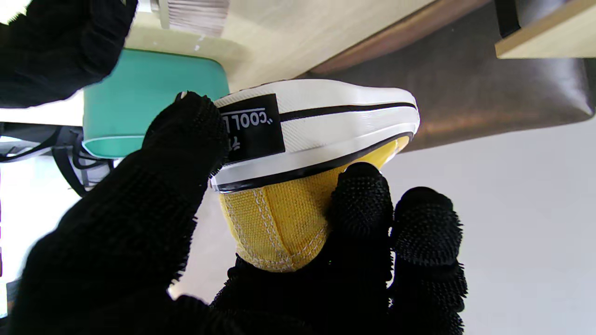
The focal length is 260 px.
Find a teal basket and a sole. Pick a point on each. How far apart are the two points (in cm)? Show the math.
Teal basket: at (152, 76), depth: about 38.9 cm
Sole: at (336, 119), depth: about 11.9 cm
Offset in the image plane: about 26.8 cm
Depth offset = 38.9 - 11.9 = 27.0 cm
Straight-line distance = sqrt(offset in the image plane^2 + depth offset^2) = sqrt(26.8^2 + 27.0^2) = 38.0 cm
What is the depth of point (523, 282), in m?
0.338
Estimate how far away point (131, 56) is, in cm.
38.5
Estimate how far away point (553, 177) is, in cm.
31.1
